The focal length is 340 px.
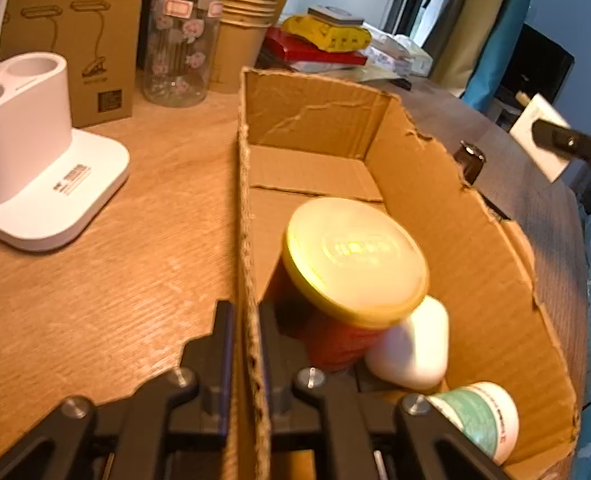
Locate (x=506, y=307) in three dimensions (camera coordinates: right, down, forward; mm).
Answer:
(102, 32, 136)

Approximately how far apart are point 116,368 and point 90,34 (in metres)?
0.218

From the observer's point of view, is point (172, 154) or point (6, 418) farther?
point (172, 154)

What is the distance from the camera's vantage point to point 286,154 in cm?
26.0

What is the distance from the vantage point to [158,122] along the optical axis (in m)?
0.254

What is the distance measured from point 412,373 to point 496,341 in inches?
1.78

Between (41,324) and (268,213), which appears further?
(268,213)

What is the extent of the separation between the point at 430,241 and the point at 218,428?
0.167 metres

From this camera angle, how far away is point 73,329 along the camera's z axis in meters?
0.122

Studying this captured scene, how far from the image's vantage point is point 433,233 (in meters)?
0.193

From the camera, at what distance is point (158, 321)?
0.141 meters

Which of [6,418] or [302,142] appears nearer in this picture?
[6,418]

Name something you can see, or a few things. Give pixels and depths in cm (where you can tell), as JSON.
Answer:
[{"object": "open cardboard box", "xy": [484, 252], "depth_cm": 15.5}, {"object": "glass jar", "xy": [178, 53]}, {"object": "yellow lid", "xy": [351, 252], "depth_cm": 11.5}, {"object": "lamp carton", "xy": [59, 15], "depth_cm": 14.5}, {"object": "green-white bottle", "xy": [479, 412], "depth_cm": 9.8}]

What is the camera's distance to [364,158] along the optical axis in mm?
281

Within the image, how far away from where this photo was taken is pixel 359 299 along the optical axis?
102mm

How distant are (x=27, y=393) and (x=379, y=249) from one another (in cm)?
15.0

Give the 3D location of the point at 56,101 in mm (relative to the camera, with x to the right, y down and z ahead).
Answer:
(-137, -82, 150)

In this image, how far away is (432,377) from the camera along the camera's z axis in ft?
0.458
